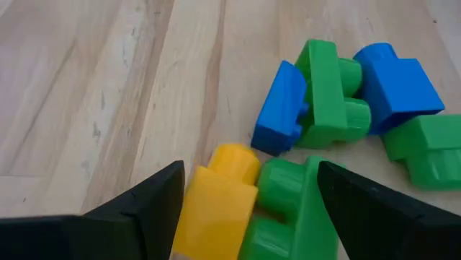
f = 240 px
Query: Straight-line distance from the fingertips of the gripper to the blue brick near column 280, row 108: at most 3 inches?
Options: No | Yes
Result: Yes
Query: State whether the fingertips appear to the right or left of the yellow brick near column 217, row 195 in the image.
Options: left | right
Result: right
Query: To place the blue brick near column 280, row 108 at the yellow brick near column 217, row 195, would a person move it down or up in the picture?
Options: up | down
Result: down
